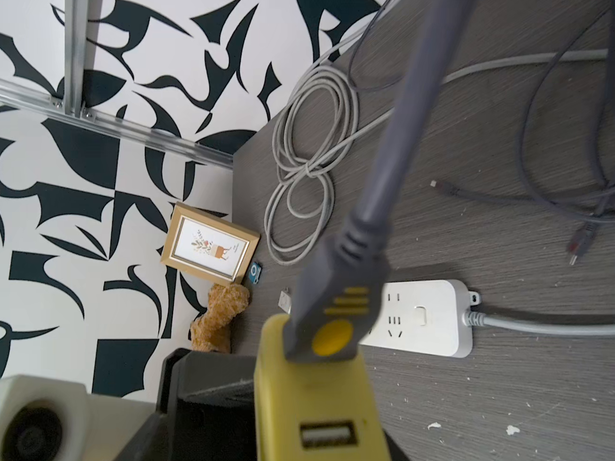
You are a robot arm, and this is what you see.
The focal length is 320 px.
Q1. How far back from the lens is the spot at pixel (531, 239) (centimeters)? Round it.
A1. 32 cm

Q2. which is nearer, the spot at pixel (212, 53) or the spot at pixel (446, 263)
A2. The spot at pixel (446, 263)

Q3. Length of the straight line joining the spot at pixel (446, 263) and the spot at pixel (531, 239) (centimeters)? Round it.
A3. 8 cm

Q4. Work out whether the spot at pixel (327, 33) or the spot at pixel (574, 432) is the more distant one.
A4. The spot at pixel (327, 33)

